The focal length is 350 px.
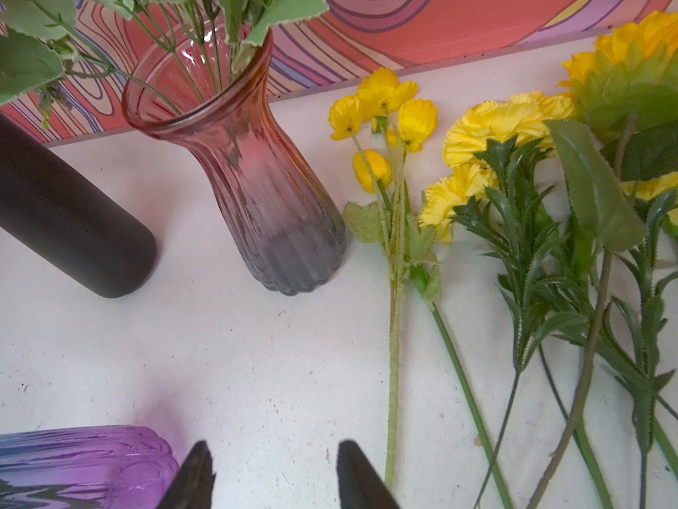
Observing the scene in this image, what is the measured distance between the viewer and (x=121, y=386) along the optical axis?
34.8cm

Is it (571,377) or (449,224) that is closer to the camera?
(571,377)

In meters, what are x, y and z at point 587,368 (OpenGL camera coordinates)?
(0.156, -0.069, -0.263)

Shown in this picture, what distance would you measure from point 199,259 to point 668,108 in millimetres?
413

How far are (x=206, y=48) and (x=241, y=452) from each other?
0.964 feet

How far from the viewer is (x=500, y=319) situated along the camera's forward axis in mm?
313

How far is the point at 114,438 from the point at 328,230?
0.24 metres

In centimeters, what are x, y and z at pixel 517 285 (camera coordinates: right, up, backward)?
(12.5, -2.1, -28.5)

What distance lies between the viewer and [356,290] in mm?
349

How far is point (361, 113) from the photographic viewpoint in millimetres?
396

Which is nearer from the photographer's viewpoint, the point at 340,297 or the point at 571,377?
the point at 571,377

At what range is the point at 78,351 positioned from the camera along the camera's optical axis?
380mm

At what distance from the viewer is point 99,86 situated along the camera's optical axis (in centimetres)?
54.7

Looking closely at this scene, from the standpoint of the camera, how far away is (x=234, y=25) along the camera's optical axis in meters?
0.16

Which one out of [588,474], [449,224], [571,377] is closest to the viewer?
[588,474]

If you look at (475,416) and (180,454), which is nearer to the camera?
(475,416)

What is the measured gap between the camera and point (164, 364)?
0.35m

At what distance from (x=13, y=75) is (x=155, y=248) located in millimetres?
281

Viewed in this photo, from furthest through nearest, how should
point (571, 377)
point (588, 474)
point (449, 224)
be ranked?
point (449, 224) > point (571, 377) > point (588, 474)

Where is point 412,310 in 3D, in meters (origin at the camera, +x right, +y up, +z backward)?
(0.061, -0.046, -0.331)

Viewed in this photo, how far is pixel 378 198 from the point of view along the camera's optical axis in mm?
365

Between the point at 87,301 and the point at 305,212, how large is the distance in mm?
338

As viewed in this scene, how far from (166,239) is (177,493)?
16.55 inches
